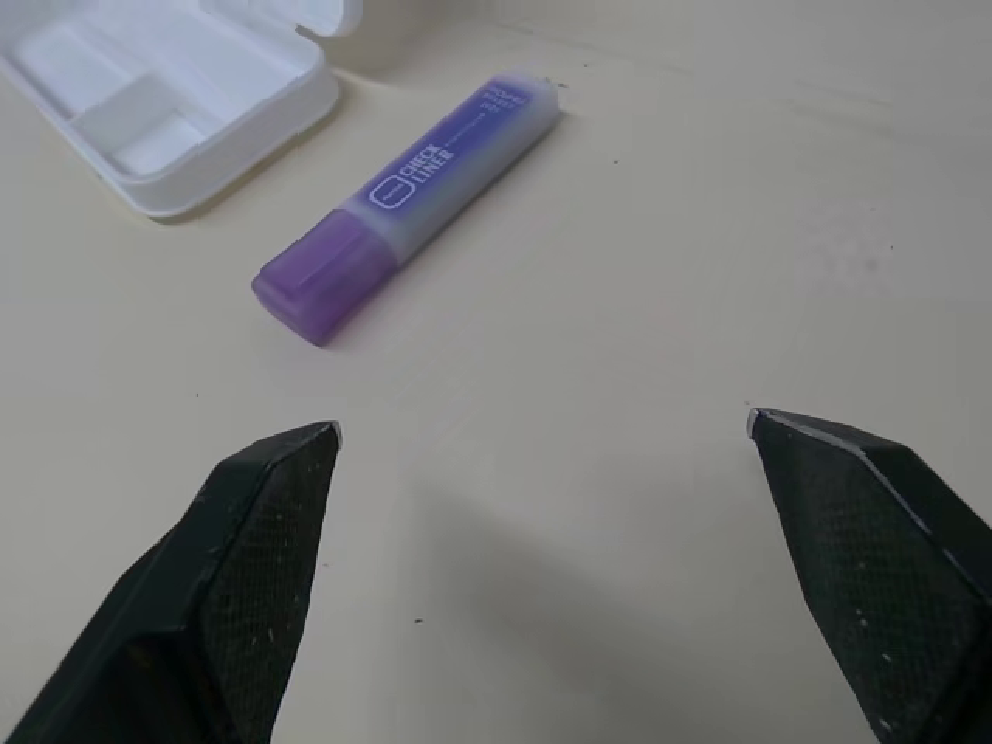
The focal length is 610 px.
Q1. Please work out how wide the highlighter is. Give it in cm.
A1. 2.5

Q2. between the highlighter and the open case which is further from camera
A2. open case

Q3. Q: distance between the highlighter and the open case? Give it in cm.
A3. 12.5

